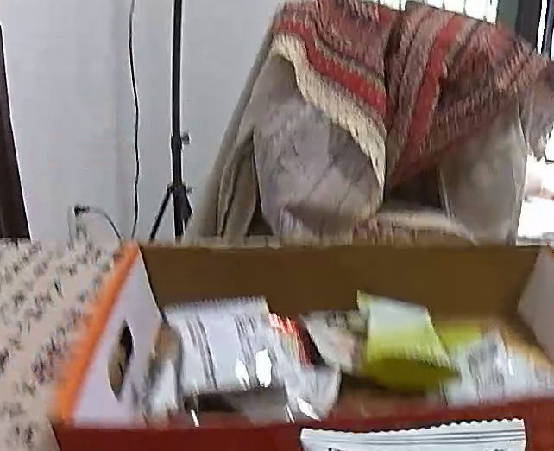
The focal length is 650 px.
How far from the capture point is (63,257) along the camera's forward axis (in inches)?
25.13

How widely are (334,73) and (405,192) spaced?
0.894 ft

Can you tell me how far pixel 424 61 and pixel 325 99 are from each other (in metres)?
0.180

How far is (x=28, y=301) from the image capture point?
1.798ft

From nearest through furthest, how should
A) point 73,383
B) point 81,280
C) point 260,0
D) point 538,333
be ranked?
point 73,383
point 538,333
point 81,280
point 260,0

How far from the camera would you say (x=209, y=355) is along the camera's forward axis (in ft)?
1.108

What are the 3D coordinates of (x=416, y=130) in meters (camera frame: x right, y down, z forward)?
(0.232, -0.164, 1.076)

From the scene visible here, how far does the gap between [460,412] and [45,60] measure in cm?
136.0

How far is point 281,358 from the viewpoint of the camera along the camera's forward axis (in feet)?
1.124

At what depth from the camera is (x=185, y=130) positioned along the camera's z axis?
1.759m

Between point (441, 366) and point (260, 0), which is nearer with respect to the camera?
point (441, 366)

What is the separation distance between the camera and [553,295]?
45.6cm

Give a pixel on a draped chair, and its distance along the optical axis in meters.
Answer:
[396,113], 1.079 meters

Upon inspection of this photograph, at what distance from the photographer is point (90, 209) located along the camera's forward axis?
1.699 meters

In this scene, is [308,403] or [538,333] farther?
[538,333]

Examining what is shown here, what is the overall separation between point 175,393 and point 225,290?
0.175 meters

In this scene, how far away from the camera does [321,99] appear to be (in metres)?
1.107

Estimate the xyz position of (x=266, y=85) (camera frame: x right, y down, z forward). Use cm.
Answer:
(-2.6, -26.0, 118.4)
